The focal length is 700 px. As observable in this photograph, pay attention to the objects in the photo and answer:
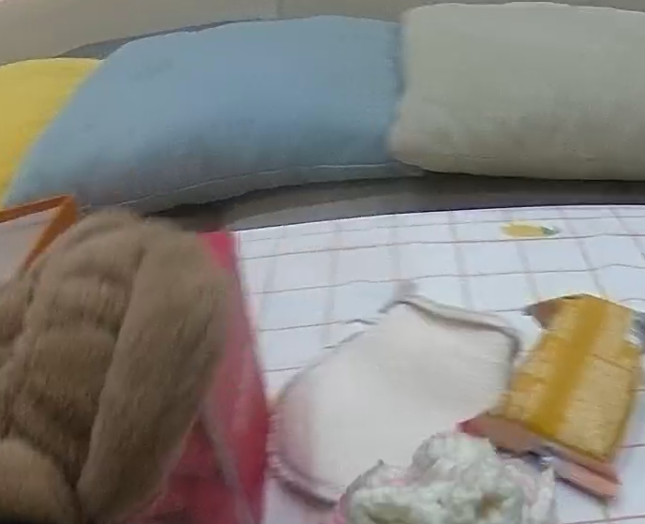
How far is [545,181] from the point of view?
2.097ft

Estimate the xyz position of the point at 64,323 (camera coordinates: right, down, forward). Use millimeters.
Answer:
(-59, 12, 153)

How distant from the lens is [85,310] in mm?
153

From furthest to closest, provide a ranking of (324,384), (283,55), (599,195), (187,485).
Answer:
(283,55)
(599,195)
(324,384)
(187,485)

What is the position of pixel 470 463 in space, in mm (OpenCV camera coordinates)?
(28, 38, 127)

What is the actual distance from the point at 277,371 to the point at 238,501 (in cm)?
15.0

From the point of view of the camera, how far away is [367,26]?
871mm

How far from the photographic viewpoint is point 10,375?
15.1 cm

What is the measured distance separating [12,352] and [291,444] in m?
0.214

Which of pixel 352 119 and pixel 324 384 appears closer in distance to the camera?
pixel 324 384

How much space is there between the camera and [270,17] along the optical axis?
49.43 inches

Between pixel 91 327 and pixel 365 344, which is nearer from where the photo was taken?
pixel 91 327

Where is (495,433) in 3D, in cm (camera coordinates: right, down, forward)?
(8.6, 8.5, 33.3)

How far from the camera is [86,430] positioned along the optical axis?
0.479ft

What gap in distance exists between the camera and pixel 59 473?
0.141 metres

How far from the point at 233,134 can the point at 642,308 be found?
40.5 centimetres

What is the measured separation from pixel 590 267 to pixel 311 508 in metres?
0.295

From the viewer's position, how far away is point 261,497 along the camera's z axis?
0.324 meters

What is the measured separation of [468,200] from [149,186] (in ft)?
1.007

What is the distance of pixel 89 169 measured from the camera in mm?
678

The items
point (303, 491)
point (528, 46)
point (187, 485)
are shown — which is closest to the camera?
point (187, 485)

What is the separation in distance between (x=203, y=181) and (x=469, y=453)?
1.899ft

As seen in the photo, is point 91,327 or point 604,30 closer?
point 91,327
